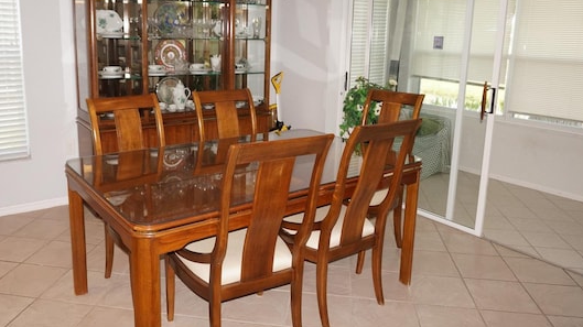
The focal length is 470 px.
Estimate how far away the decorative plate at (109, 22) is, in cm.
355.7
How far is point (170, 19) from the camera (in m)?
3.943
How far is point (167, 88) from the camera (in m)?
3.975
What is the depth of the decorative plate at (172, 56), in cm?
400.0
